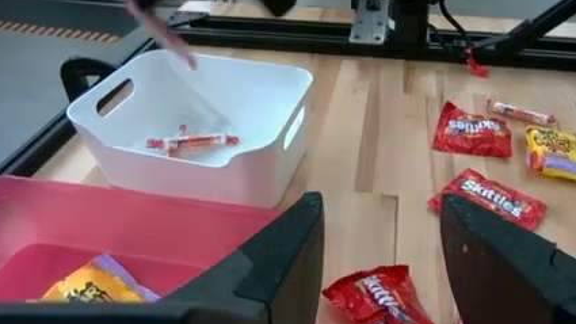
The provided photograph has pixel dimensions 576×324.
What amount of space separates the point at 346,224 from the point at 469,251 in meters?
0.31

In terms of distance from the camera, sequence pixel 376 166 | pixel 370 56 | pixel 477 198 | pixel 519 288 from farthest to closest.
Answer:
pixel 370 56
pixel 376 166
pixel 477 198
pixel 519 288

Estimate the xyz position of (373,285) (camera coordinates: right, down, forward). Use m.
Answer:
(0.062, 0.089, 0.318)

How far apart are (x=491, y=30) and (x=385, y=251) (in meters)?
0.47

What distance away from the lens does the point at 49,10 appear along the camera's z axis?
324.3 cm

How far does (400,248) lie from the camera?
0.36 metres

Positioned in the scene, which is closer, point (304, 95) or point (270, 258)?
point (270, 258)

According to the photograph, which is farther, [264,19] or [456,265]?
[264,19]

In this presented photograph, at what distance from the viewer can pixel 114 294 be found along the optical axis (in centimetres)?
33.9

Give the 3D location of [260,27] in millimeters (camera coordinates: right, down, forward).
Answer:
(-41, -211, 688)

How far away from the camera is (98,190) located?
1.131 ft

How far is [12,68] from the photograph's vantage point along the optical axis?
2598 mm

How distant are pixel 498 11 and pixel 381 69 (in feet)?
1.49

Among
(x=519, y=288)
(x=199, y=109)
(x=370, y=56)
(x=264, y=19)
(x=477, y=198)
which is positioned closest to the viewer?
(x=519, y=288)

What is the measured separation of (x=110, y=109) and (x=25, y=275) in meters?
0.17

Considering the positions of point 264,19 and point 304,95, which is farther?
point 264,19

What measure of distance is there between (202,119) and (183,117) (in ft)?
0.07

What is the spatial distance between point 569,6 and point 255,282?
619mm

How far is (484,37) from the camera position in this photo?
603 mm

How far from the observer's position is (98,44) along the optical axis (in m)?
2.79

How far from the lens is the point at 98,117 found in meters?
0.44

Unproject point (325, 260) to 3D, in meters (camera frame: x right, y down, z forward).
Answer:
(0.032, 0.080, 0.360)

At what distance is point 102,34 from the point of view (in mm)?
2893
